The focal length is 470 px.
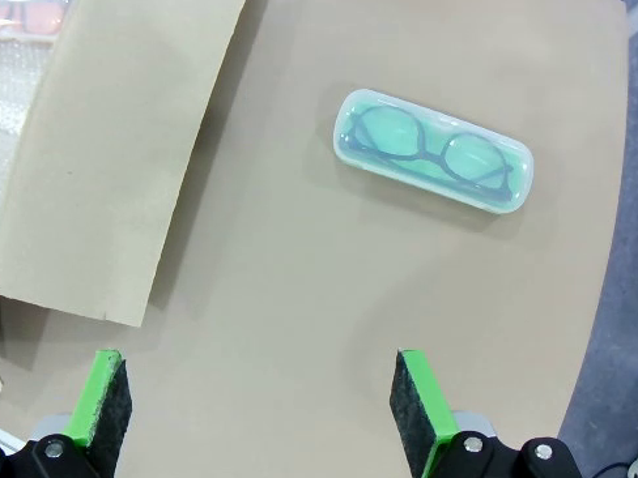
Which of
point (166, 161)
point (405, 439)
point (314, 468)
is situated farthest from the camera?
point (314, 468)

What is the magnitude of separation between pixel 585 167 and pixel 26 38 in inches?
21.23

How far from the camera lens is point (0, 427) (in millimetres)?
375

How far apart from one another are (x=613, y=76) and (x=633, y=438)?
54.79 inches

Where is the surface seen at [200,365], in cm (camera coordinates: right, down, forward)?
(-9.7, 10.5, 37.3)

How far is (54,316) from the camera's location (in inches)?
14.90

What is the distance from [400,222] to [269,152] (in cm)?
12.0

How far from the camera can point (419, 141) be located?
349 mm

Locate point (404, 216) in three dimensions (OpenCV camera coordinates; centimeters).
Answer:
(6.9, -1.8, 37.5)

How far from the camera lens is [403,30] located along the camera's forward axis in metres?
0.383

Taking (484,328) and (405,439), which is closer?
(405,439)

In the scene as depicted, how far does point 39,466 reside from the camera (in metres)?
0.078

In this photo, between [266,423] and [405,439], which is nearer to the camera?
[405,439]

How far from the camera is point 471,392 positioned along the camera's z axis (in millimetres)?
368

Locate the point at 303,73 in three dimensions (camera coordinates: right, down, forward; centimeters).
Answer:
(-1.2, -14.0, 38.2)

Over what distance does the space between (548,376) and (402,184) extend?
21.1 centimetres

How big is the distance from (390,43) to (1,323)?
0.445m

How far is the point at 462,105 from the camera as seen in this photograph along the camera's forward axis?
1.242 ft

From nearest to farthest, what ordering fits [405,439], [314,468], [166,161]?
[405,439]
[166,161]
[314,468]

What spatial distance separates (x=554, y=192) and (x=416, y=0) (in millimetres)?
210

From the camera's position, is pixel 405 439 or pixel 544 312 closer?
pixel 405 439

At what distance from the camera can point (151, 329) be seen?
375 millimetres

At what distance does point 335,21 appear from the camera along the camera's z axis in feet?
1.261
